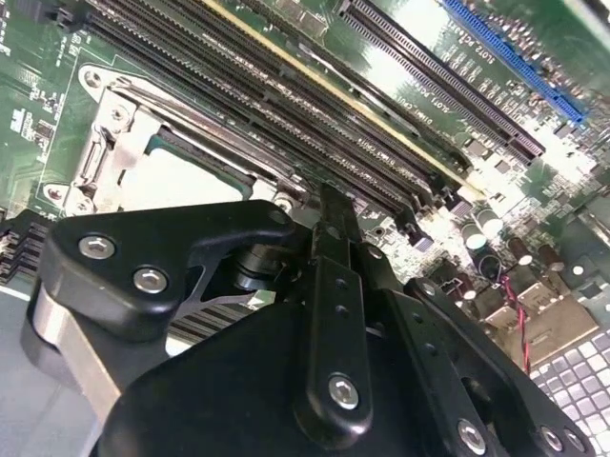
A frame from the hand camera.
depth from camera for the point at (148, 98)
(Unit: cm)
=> approximately 13.4 centimeters
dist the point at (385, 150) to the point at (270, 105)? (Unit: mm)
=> approximately 47 millimeters
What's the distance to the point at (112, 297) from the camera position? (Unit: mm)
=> approximately 65 millimeters
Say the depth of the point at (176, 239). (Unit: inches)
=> approximately 3.3 inches
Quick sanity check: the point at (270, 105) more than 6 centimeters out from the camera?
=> yes
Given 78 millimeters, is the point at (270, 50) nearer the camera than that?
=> no
